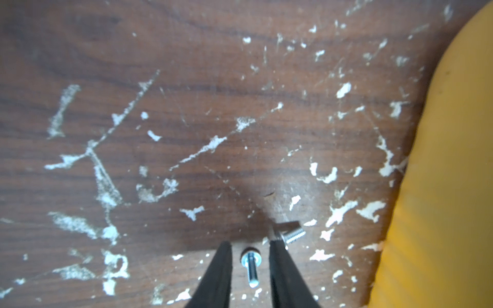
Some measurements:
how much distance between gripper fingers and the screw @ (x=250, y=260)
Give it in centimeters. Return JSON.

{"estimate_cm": 1.0}

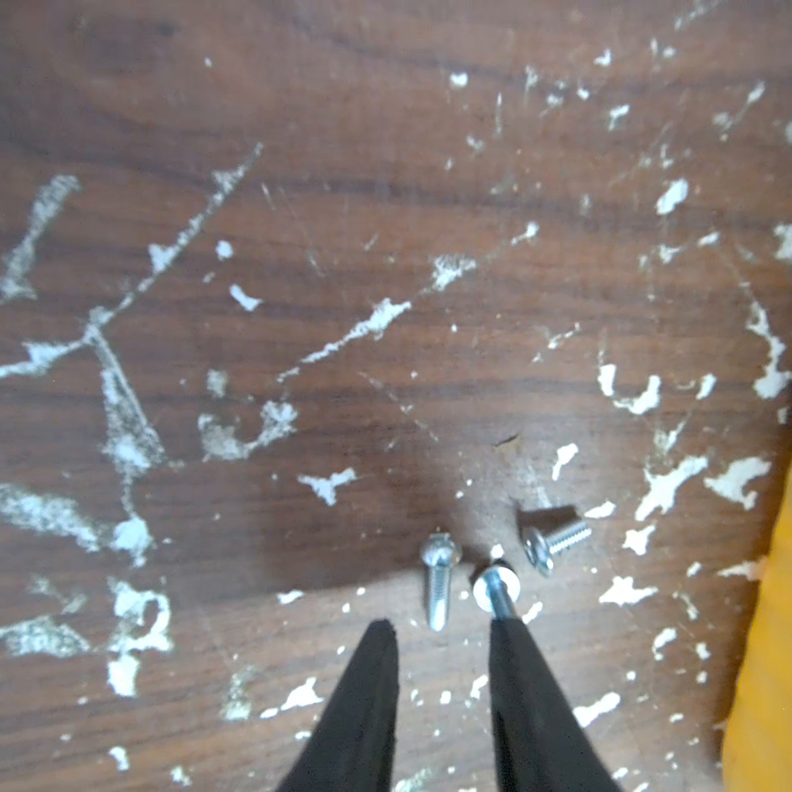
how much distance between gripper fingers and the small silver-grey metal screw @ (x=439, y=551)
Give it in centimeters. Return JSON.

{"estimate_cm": 1.8}

